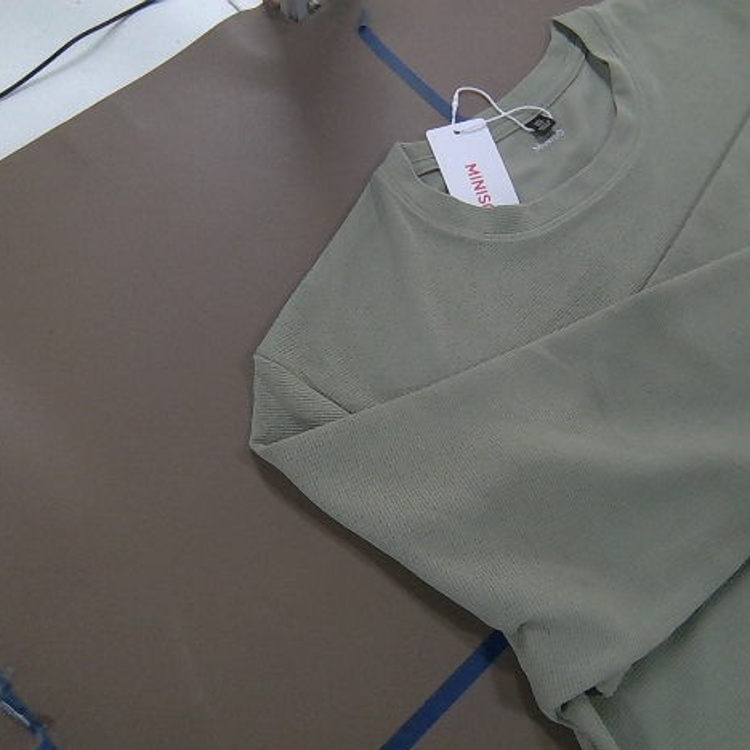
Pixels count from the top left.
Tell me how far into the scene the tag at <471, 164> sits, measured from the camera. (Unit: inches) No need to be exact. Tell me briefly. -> In this image, the depth of the tag at <471, 164> is roughly 19 in.
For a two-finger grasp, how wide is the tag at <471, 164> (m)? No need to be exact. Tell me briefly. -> The tag at <471, 164> is roughly 0.04 m across.
